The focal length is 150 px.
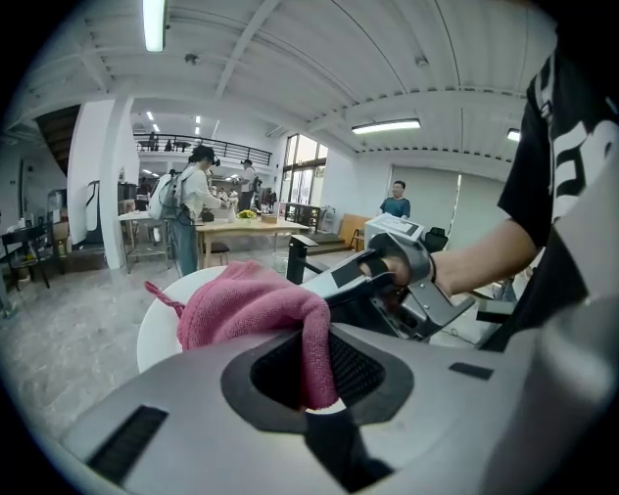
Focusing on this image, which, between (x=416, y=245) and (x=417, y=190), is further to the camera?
(x=417, y=190)

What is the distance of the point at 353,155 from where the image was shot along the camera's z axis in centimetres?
383.9

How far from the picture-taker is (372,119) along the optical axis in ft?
7.018

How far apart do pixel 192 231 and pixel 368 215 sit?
4004 millimetres

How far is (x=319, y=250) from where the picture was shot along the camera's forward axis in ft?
11.115

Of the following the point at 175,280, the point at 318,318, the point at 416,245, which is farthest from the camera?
the point at 175,280

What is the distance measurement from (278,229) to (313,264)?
1499 mm

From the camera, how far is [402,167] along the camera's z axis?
3273 mm

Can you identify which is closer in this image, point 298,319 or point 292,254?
point 298,319

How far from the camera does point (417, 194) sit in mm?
3106

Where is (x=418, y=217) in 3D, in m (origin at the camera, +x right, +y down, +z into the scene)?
(2.731, -0.761, 3.164)

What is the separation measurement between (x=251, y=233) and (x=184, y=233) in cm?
67.0

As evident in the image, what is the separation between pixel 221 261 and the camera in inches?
78.43

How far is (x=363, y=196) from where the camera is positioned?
13.160ft

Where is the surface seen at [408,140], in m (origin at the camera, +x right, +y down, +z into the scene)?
(2.154, -2.353, 2.434)

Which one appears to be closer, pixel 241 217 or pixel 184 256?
pixel 184 256

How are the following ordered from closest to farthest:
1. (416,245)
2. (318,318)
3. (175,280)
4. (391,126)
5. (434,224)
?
(318,318)
(416,245)
(175,280)
(391,126)
(434,224)

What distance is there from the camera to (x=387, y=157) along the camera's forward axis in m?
3.335

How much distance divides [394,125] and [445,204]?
2.293 m

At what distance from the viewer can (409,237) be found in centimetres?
14.6

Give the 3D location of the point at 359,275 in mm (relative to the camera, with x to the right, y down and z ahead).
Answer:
(46, 25, 128)

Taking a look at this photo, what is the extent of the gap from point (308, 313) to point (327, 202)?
5141 mm
